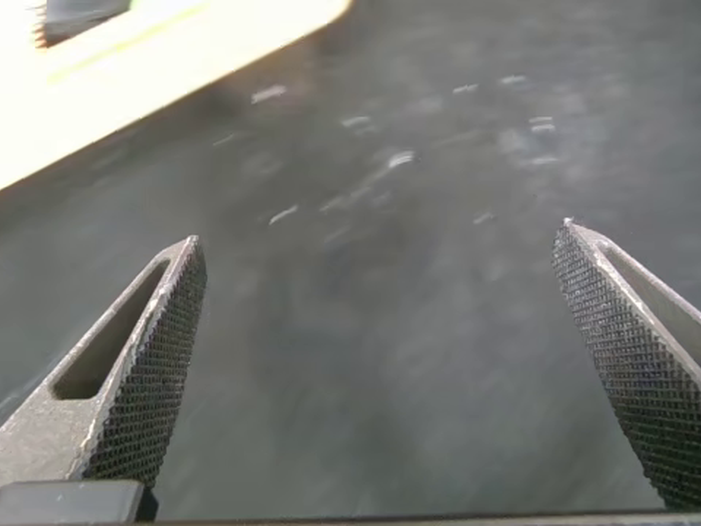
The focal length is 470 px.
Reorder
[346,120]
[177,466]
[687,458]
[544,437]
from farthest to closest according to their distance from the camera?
[346,120], [544,437], [177,466], [687,458]

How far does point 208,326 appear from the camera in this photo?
0.249m

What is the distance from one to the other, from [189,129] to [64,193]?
0.255ft

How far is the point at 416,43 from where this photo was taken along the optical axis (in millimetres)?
313

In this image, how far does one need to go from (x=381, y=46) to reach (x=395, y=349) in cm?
19.7

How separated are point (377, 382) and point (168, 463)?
0.112 meters

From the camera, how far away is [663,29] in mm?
342

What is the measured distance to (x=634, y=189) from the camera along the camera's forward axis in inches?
11.94

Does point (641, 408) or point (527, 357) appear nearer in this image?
point (641, 408)

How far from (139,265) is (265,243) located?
0.225 ft

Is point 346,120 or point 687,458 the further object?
point 346,120

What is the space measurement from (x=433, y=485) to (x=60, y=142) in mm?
269

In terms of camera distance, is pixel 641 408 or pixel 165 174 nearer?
pixel 641 408

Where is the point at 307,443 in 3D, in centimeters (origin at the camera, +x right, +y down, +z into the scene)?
(-2.2, 9.2, 23.9)

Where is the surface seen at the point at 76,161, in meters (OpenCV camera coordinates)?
(-0.156, -0.058, 0.263)

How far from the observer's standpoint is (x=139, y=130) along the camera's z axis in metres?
0.273

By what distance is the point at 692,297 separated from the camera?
28.7 cm

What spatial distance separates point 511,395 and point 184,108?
0.250m

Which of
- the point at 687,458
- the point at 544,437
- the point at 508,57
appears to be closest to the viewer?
the point at 687,458

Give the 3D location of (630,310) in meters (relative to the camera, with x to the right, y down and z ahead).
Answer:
(0.054, 0.009, 0.092)

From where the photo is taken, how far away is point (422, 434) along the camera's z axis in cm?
24.6

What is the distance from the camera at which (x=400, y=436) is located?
245mm

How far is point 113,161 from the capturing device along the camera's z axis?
0.266 meters
